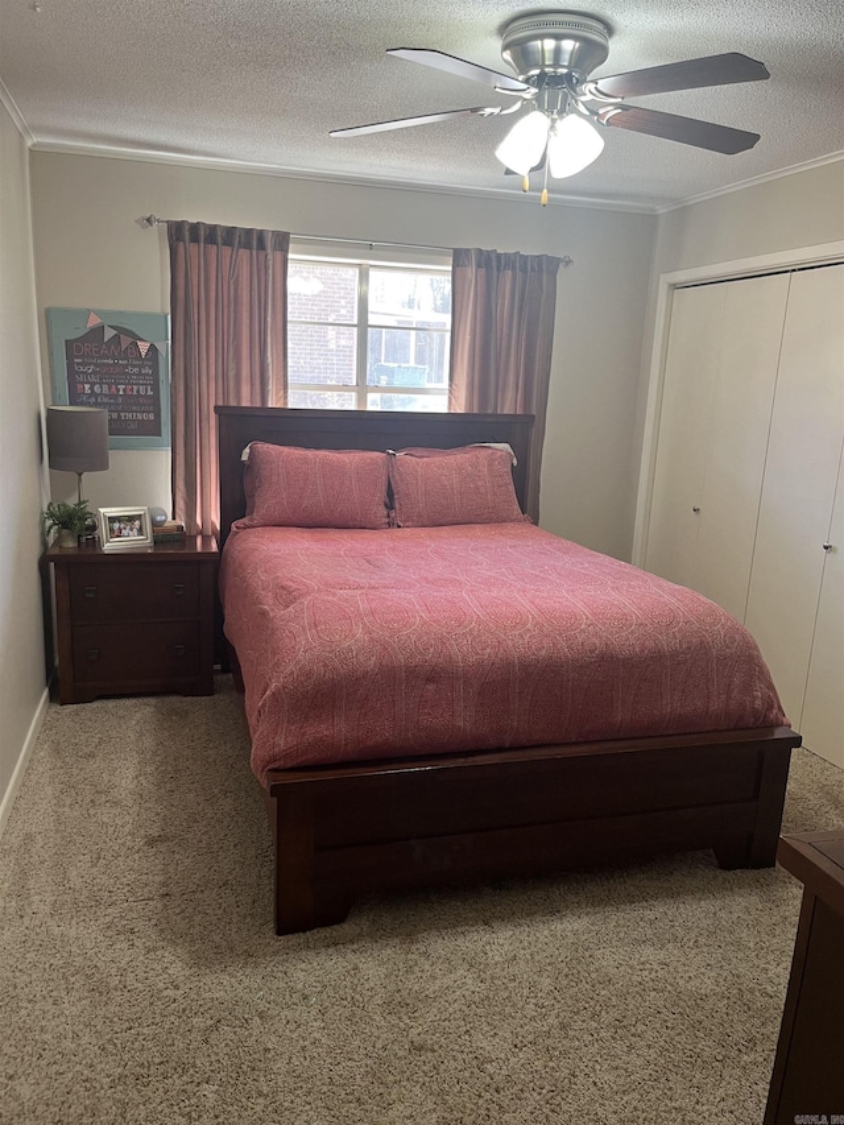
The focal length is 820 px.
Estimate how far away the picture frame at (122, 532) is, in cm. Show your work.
Edge pixels: (98, 529), (152, 529)
Real size ≈ 23.6 cm
Apparent size = 152 − 98 = 54 px
Depth = focal length × real size / apparent size = 820 × 23.6 / 54 = 358.4 cm
